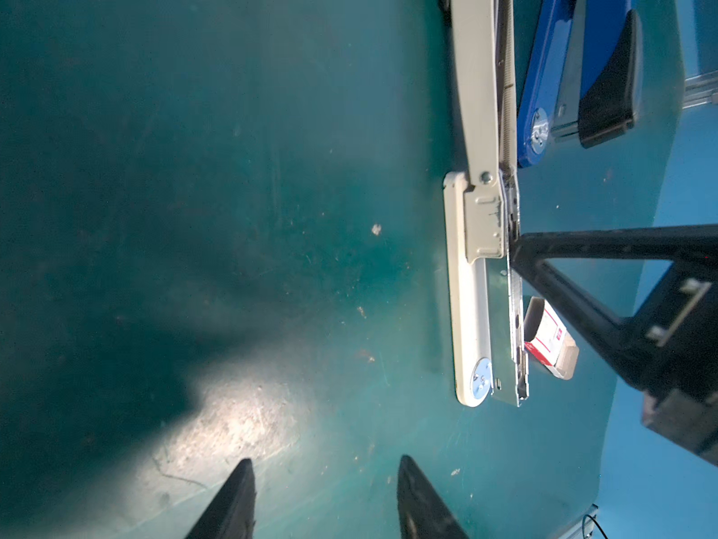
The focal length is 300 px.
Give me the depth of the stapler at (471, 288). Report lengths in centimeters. About 19.5 cm
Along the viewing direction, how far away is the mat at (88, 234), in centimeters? About 7.9 cm
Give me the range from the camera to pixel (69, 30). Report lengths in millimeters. About 76 mm
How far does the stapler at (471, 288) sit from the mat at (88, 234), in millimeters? About 187 mm
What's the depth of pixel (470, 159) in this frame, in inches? About 6.8 in
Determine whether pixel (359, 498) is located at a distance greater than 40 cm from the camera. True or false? False
